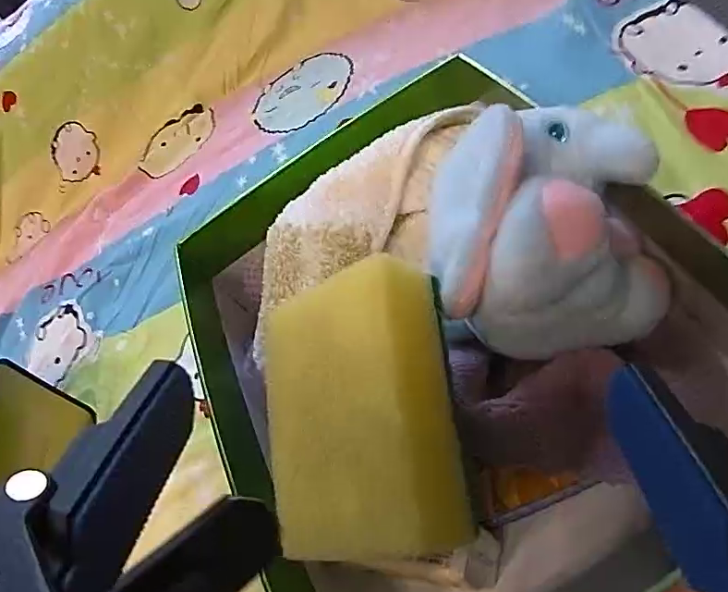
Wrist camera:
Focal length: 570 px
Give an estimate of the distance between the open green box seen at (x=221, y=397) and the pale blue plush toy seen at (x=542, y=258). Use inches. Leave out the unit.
6.1
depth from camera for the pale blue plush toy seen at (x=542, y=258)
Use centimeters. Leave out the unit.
16.1
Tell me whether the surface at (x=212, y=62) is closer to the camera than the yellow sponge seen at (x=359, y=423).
No
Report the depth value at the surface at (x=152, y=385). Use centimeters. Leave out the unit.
10.2
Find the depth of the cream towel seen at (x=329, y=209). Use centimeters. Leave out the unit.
24.5
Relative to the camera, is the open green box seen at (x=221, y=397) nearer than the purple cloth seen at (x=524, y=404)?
No
